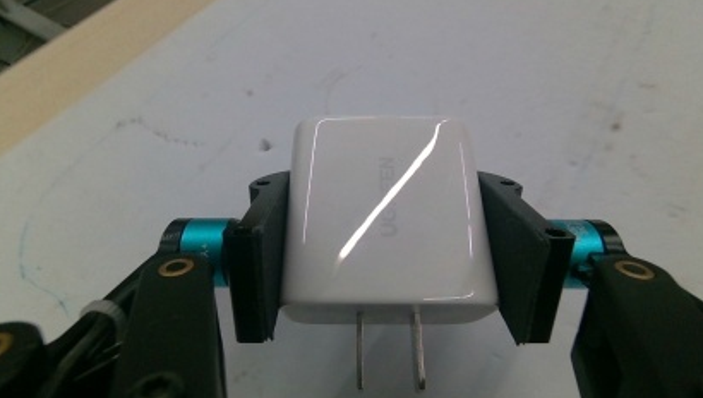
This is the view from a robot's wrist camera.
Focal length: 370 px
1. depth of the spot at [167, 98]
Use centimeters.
It's roughly 17.3 cm from the lens.
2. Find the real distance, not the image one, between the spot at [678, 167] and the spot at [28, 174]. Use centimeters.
About 26.9 cm, straight-line.
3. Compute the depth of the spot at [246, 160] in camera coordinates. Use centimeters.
Its depth is about 15.6 cm.
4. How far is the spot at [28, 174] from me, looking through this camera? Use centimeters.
15.5 cm.
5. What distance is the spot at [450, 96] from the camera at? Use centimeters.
17.0 cm from the camera.
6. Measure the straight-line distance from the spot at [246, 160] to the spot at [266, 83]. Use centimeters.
They're about 4.4 cm apart.
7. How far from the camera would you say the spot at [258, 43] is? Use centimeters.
I'd estimate 19.0 cm.
